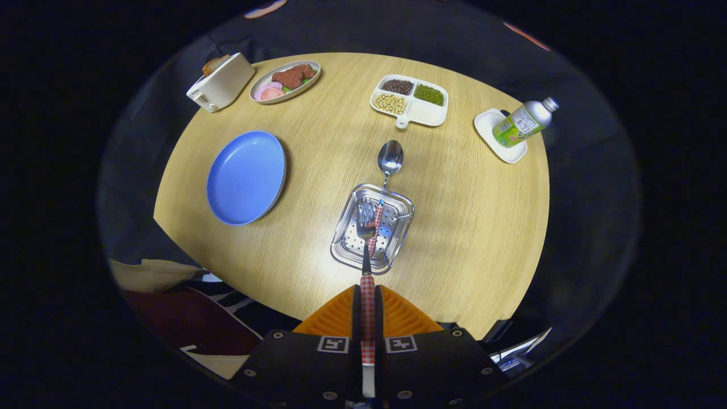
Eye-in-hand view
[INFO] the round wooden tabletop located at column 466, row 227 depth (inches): 11
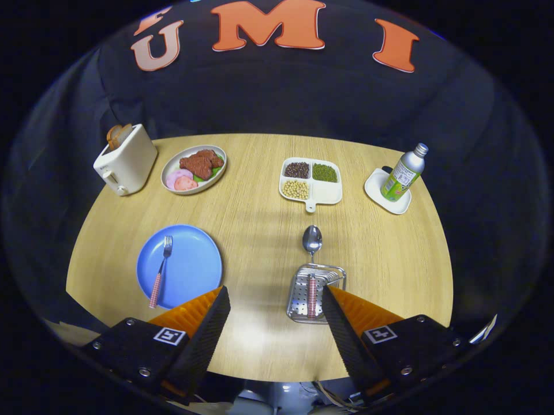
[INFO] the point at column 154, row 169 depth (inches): 20
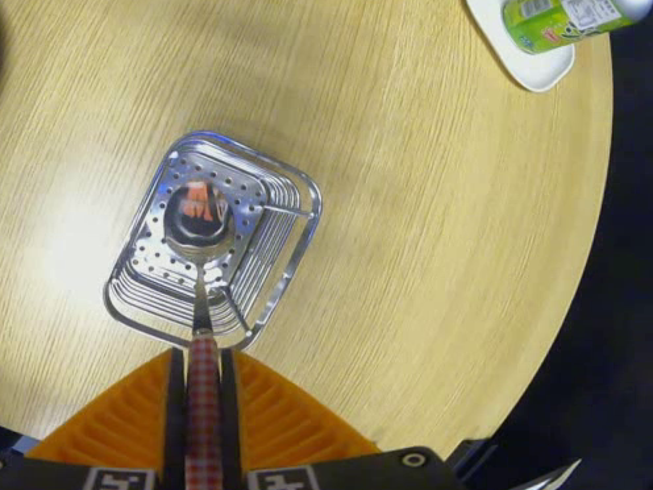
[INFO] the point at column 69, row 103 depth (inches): 9
